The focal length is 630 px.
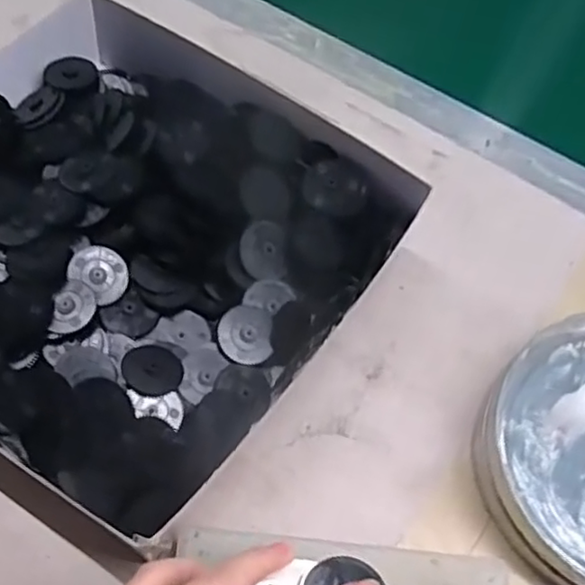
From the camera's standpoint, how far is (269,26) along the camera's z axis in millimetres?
420

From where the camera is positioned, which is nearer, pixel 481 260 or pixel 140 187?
pixel 140 187

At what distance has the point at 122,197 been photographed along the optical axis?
11.84 inches

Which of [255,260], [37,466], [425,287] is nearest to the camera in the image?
[37,466]

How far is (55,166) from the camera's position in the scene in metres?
0.31

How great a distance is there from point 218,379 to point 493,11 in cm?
64.6

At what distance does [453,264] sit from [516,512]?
13.0cm

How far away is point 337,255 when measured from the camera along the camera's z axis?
12.13 inches

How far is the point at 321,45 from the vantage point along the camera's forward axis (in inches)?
16.37

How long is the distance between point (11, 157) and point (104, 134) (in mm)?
45

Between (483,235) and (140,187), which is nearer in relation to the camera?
(140,187)

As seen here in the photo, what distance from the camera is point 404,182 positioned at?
0.32 meters

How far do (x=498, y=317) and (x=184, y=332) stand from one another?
0.15 metres

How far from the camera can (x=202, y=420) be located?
259mm

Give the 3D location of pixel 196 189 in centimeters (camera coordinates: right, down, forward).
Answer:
(-4.6, -4.3, 30.6)

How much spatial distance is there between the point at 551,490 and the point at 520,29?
651mm

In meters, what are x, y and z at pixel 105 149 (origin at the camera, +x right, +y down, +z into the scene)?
(-0.090, -0.064, 0.313)

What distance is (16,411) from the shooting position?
9.89 inches

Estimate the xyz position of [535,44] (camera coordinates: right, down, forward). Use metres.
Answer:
(0.250, -0.245, 0.816)

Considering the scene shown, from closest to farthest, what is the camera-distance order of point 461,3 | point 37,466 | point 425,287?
point 37,466, point 425,287, point 461,3

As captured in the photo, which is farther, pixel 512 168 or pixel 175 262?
pixel 512 168

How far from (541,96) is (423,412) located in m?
0.64

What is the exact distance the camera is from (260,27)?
41.9 cm
